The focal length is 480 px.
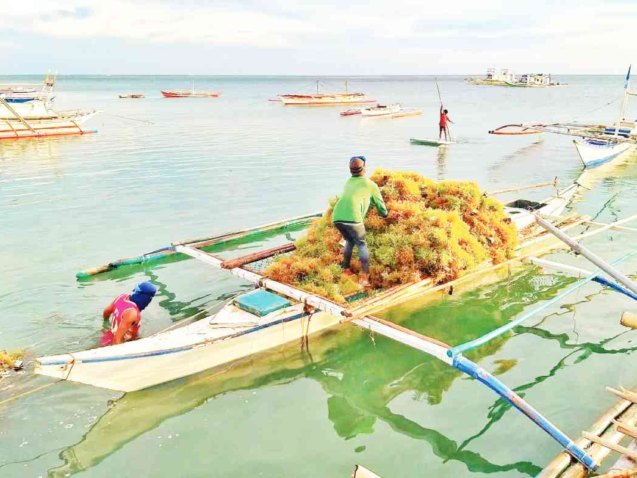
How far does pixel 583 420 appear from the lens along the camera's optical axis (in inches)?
244

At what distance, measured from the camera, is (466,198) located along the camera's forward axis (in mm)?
9142

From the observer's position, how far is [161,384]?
647 cm

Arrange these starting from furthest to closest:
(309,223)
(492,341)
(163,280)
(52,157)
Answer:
(52,157) → (309,223) → (163,280) → (492,341)

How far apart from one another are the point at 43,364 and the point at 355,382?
13.0 feet

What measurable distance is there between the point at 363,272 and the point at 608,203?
545 inches

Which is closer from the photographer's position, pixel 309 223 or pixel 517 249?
pixel 517 249

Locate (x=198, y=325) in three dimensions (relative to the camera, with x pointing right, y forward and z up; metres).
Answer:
(-1.68, 6.82, -1.21)

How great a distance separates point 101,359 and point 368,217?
15.8ft

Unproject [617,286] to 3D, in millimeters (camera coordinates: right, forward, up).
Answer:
(4732, 7530, -752)

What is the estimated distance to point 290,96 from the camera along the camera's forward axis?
6962cm

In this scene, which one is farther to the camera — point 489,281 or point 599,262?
point 489,281

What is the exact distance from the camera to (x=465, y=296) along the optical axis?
31.8ft

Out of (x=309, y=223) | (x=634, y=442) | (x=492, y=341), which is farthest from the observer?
(x=309, y=223)

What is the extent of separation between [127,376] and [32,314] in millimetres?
3873

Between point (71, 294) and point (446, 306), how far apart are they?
732 cm

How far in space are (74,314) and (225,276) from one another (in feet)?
10.0

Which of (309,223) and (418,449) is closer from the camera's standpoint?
(418,449)

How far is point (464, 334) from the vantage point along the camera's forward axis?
8.31 m

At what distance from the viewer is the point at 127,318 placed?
675 cm

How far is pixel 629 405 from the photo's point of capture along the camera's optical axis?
5.67 m

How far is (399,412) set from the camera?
248 inches

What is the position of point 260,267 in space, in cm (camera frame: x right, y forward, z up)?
(-104, 878, -52)
